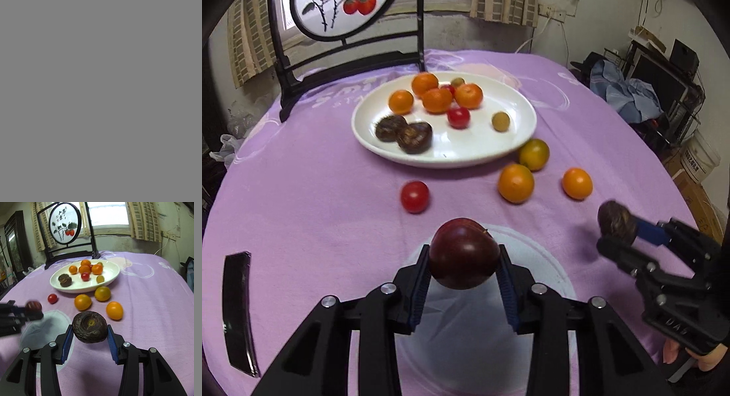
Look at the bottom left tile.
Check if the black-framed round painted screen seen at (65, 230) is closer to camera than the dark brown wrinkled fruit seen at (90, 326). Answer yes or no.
no
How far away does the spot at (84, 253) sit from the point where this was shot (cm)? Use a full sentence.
The distance between the lens and the spot at (84, 253) is 49.9 centimetres.
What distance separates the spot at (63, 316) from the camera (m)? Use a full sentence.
The depth of the spot at (63, 316) is 0.209 metres.
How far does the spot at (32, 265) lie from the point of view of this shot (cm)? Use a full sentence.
Seen from the camera, the spot at (32, 265) lies at a depth of 132.3 centimetres.
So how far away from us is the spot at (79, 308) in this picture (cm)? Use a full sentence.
Along the camera's viewing axis, the spot at (79, 308) is 20.9 centimetres out.
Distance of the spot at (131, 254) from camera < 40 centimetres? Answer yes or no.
no
